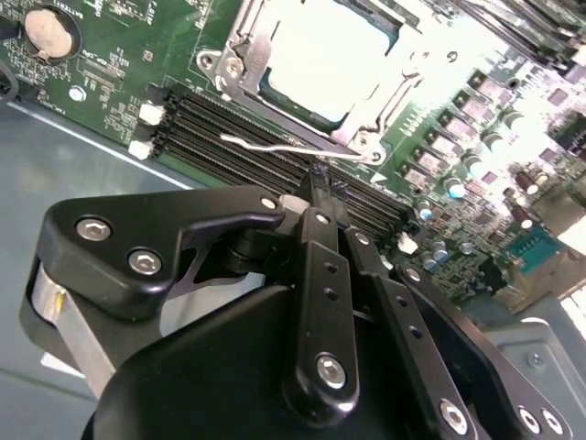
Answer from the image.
point (177, 187) observed depth - 7.7 inches
nearer the camera, point (471, 309) or point (15, 116) - Point (15, 116)
closer: point (438, 239) or point (314, 27) - Point (314, 27)
point (374, 87) depth (from camera) - 6.4 inches
point (249, 104) camera depth - 6.8 inches
